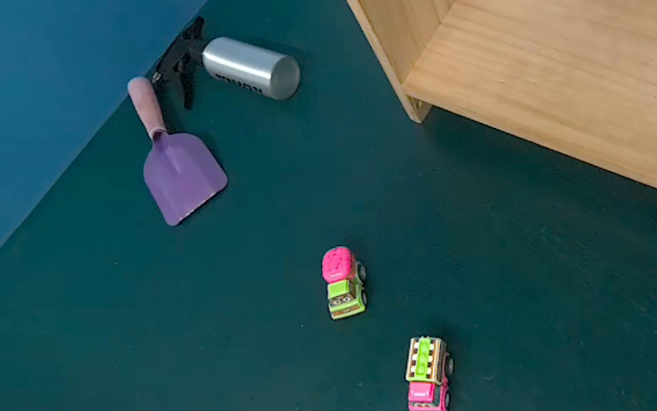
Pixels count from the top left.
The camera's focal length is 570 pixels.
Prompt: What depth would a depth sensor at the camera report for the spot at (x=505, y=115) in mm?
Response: 465 mm

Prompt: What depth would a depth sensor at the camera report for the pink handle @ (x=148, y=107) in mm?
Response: 718 mm

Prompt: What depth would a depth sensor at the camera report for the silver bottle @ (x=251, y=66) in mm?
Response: 652 mm

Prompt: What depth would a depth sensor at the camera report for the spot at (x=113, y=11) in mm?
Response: 769 mm

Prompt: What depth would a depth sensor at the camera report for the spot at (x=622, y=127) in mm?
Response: 412 mm

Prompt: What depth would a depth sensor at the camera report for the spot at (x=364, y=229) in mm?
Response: 557 mm

